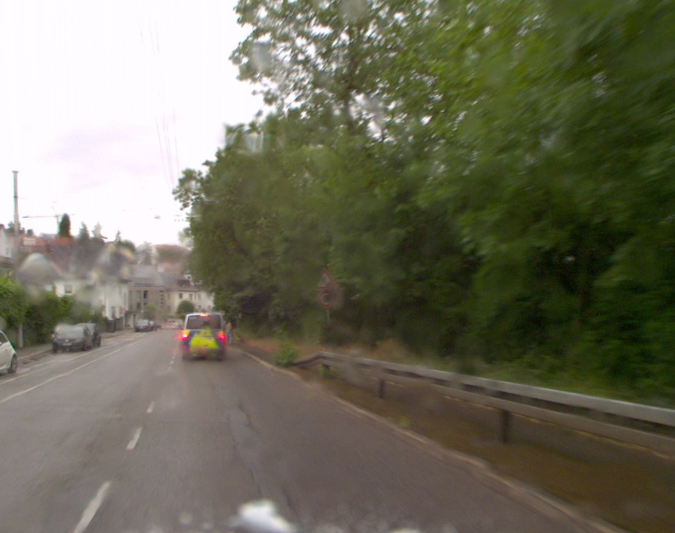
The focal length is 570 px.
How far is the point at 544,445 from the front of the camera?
6276mm

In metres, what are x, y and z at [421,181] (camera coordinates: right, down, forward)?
(1.40, -1.44, 10.54)

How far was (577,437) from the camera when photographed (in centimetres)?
673

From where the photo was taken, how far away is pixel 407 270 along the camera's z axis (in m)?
14.9

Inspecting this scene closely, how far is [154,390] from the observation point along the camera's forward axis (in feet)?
41.0

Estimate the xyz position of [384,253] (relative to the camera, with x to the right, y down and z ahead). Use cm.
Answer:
(104, -27, 1417)

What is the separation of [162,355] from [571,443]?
21749 mm

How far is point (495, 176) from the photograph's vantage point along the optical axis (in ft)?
33.4

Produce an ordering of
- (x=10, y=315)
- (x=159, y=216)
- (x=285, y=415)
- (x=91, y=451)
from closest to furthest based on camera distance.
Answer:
(x=91, y=451) → (x=285, y=415) → (x=10, y=315) → (x=159, y=216)

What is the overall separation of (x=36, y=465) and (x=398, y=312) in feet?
44.1

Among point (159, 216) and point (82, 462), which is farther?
point (159, 216)

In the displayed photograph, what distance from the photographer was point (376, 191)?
13884mm

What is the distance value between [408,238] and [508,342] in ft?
11.2

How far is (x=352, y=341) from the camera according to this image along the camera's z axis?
21318 mm

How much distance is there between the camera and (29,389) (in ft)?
42.3

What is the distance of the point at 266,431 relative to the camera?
7771 millimetres

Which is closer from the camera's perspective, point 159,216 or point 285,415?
point 285,415

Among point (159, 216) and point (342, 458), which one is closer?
point (342, 458)

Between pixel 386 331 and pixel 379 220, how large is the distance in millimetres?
4574

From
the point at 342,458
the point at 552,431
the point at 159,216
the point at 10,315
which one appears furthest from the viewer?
the point at 159,216

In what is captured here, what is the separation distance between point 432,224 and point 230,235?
92.8 feet

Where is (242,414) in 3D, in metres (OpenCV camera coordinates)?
(-1.63, 2.46, 9.27)

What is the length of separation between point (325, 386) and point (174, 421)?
4170mm
